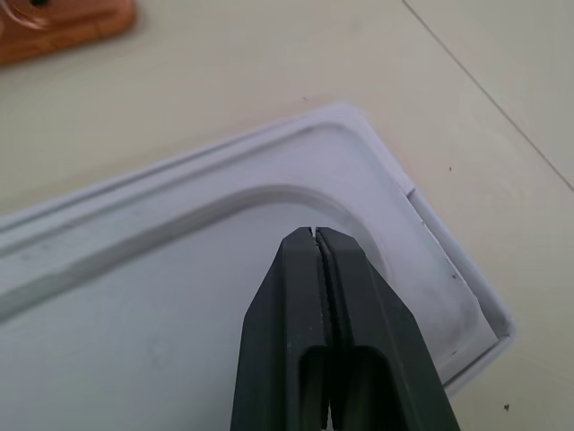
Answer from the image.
Estimate the distance between the camera and the spot at column 30, row 23. No need to be exact.

5 inches

Distance of the spot at column 421, row 291 relative to the spot at column 278, row 209? No need to be exact.

2 inches

The spot at column 149, row 276 to the spot at column 371, row 181, how far? No need to be exact.

3 inches

From where this photo was taken, how far away is the spot at column 421, row 291? No need to be exact.

4 inches

Please tell me the depth of the spot at column 435, row 262 as seen from the camera. No need to be exact.

4 inches

